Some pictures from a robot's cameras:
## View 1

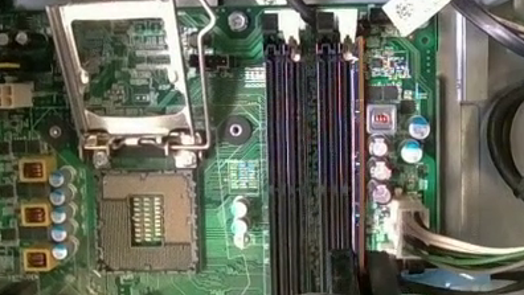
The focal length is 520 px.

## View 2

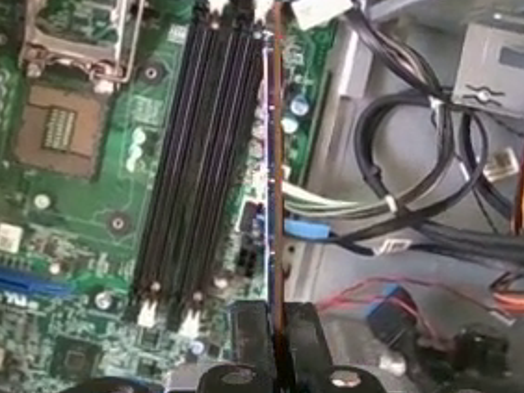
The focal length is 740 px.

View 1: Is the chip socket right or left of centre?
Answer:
left
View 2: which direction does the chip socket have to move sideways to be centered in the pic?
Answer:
right
